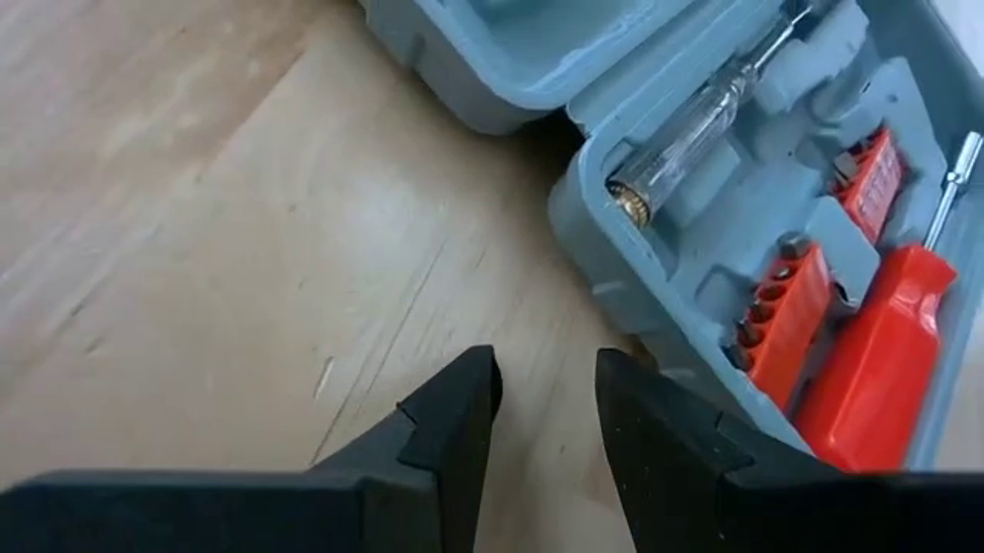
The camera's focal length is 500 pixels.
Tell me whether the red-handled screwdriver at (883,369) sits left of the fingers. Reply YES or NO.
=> NO.
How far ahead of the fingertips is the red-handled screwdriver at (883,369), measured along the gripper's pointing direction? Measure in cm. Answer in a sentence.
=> For the fingertips to be even with the red-handled screwdriver at (883,369), the arm must advance 1.2 centimeters.
